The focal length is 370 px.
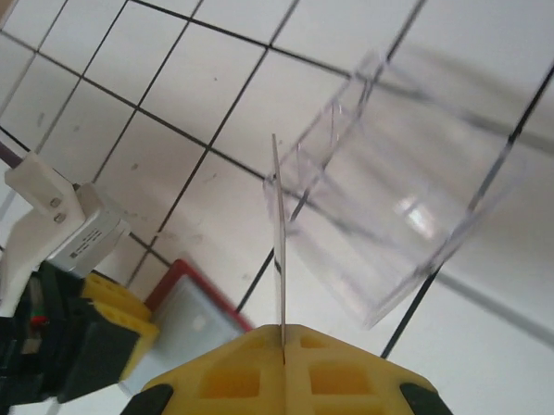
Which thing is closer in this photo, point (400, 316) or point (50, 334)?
point (50, 334)

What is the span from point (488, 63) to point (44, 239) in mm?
289

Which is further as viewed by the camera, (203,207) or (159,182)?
(159,182)

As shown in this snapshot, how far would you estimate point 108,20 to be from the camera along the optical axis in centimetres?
40.2

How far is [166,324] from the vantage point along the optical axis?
0.908 ft

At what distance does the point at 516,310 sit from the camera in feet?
0.67

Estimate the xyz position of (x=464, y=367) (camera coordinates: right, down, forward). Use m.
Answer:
(0.108, 0.092, 0.208)

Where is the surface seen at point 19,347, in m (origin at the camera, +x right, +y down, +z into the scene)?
(-0.129, 0.070, 0.180)

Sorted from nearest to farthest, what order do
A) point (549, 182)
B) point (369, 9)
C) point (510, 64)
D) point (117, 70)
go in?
point (549, 182) → point (510, 64) → point (369, 9) → point (117, 70)

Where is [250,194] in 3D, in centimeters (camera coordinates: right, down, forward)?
(-2.1, -1.0, 28.6)

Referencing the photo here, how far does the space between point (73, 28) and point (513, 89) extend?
1.486ft

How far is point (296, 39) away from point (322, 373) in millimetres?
289

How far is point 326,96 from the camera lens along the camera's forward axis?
28.1cm

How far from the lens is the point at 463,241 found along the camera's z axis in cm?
22.3

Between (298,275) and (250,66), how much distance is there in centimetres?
18.2

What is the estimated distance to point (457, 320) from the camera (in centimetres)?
21.5

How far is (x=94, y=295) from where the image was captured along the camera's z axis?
24.8cm

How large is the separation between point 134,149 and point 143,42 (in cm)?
11.8

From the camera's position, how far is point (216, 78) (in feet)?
1.07

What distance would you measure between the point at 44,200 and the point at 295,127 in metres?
0.18

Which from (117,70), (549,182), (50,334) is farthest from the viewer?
(117,70)

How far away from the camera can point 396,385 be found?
0.201 feet

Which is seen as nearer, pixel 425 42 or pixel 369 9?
pixel 425 42
